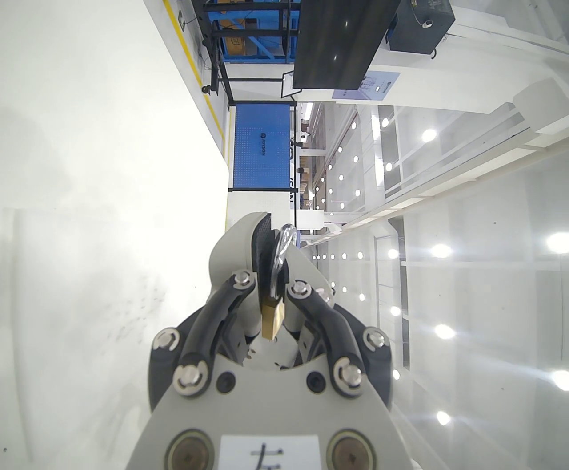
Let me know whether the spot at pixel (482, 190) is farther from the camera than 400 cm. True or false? True.
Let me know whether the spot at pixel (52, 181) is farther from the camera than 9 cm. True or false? True.
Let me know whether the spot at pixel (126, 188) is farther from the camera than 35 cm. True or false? False.
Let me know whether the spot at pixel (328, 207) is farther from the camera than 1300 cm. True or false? False.
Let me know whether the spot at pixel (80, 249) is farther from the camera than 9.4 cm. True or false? True.
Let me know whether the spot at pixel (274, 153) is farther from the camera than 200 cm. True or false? True.
